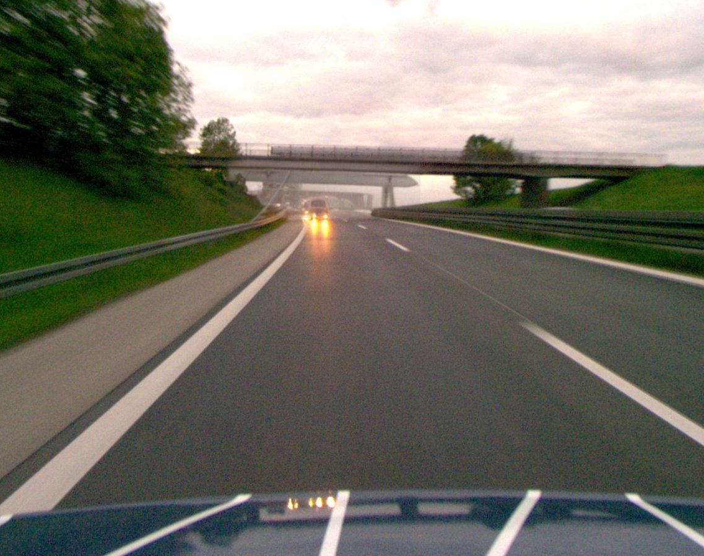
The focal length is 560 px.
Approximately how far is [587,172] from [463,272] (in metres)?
49.8

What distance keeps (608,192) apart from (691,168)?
8.69 m

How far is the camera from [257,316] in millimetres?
8828

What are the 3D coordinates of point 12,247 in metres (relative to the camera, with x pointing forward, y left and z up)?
(13.79, 8.40, 0.79)

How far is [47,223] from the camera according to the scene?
1646 centimetres

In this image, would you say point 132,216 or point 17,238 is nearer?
point 17,238

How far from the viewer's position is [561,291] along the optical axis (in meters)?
10.2

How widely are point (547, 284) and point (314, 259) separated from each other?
26.1ft

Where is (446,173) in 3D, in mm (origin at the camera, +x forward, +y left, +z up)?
(61160, -10350, 11599)

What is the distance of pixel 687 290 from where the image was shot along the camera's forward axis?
32.0 feet

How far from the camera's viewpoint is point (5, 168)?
20.1m

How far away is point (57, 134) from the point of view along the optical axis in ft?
84.7

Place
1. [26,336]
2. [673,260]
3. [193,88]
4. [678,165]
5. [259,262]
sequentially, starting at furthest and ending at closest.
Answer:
[678,165], [193,88], [259,262], [673,260], [26,336]

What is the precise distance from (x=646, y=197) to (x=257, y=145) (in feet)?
119

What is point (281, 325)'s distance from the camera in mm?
8088

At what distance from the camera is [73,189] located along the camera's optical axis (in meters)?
23.0

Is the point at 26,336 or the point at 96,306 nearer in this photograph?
the point at 26,336

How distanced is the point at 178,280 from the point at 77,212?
30.0 feet

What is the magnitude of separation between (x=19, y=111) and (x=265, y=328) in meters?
20.4

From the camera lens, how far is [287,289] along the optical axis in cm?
1145

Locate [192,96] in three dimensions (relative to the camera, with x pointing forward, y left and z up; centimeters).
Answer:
(4113, 1207, 1368)

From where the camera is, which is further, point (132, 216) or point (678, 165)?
point (678, 165)

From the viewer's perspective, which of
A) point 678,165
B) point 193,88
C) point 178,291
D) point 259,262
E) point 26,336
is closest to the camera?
point 26,336
